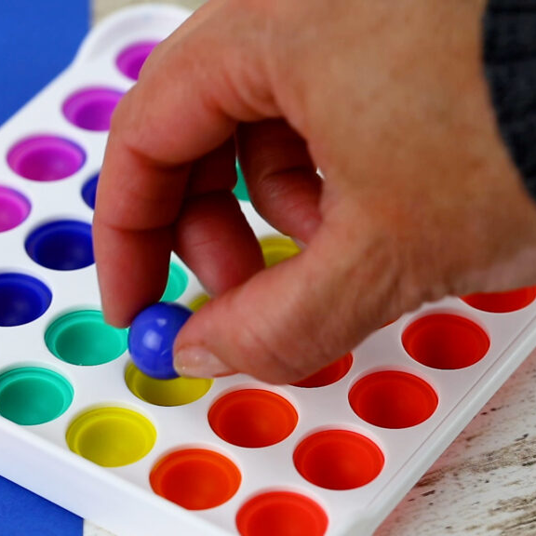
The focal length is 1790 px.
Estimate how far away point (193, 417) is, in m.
0.36
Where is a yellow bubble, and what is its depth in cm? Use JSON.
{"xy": [111, 435], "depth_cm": 36.6}
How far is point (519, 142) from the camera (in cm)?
28.5
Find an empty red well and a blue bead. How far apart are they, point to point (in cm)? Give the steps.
Empty red well: pixel (445, 341), depth: about 39.0 cm
Blue bead: pixel (156, 339), depth: about 35.9 cm
Offset across the image: about 6.3 cm
Depth offset = 39.0 - 35.9 = 3.1 cm
Total distance = sqrt(offset across the image^2 + depth offset^2) = sqrt(6.3^2 + 3.1^2) = 7.0 cm
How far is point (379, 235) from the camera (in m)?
0.30
